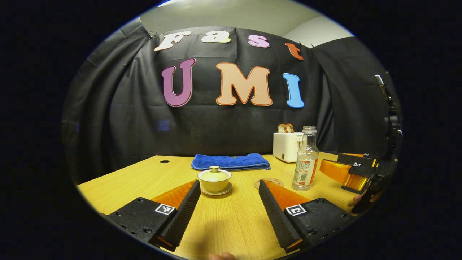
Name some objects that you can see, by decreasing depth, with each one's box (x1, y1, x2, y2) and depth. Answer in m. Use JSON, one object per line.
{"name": "colorful decorative letter", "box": [283, 73, 304, 108], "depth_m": 0.670}
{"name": "colorful decorative letter", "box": [216, 62, 273, 106], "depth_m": 0.577}
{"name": "colorful decorative letter", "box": [161, 58, 196, 107], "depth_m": 0.572}
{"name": "white toaster", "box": [273, 132, 303, 163], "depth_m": 0.497}
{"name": "blue towel", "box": [191, 153, 270, 171], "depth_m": 0.450}
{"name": "white lidded teacup", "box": [198, 166, 232, 192], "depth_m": 0.239}
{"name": "clear glass bottle", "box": [292, 126, 319, 191], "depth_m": 0.221}

